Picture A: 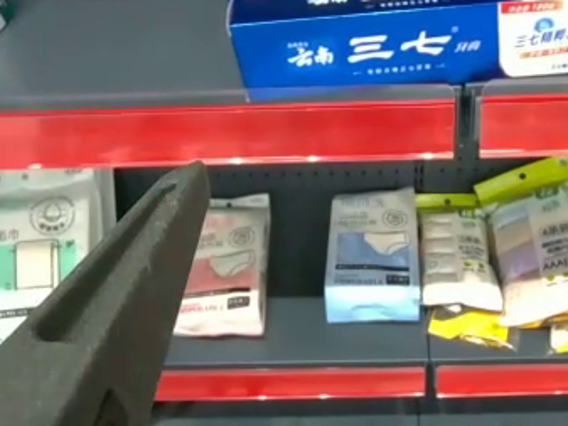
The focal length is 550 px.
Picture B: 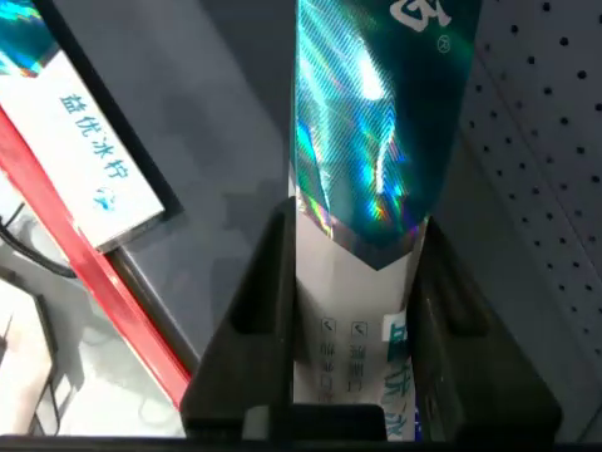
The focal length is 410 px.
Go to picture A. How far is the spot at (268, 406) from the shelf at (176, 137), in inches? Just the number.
29.8
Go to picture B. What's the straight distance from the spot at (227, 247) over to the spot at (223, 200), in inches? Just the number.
1.2
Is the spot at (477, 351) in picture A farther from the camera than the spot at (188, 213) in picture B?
Yep.
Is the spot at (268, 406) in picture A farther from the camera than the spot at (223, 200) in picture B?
Yep.
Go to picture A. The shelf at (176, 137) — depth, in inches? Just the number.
13.9
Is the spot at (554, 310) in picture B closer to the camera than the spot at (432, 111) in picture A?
Nope.
